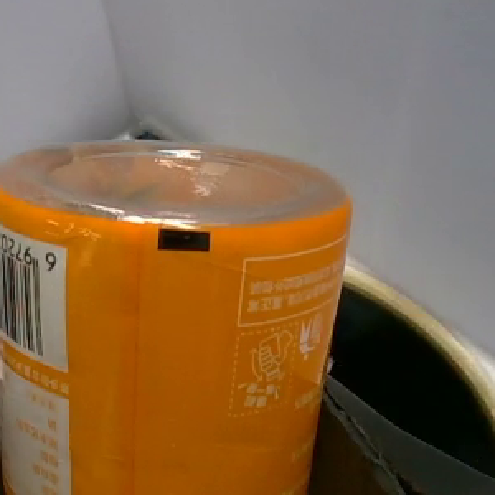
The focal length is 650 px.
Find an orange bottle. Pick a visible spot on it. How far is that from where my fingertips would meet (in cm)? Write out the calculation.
Where the fingertips would meet: at (161, 382), depth ≈ 14.9 cm
Orange bottle: at (155, 433), depth ≈ 10.1 cm
Forward = object depth - fingertip depth = 10.1 - 14.9 = -4.8 cm
Right of the fingertips ≈ 0.1 cm
Down from the fingertips ≈ 0.3 cm
Straight-line distance = sqrt(forward^2 + right^2 + down^2) = sqrt((-4.8)^2 + 0.1^2 + 0.3^2) = 4.8 cm
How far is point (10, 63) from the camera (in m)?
0.67
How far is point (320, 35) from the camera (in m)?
0.49
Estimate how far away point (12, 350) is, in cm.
10.7
